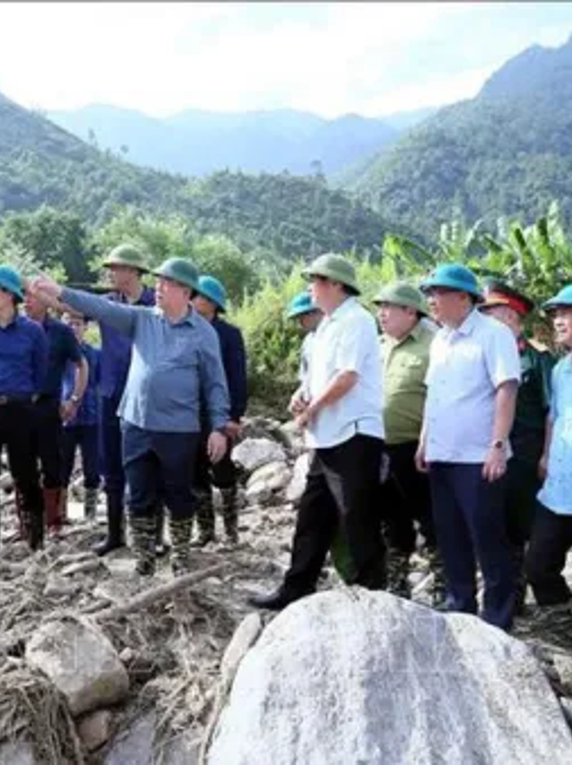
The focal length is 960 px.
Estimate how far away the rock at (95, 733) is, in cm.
363.5
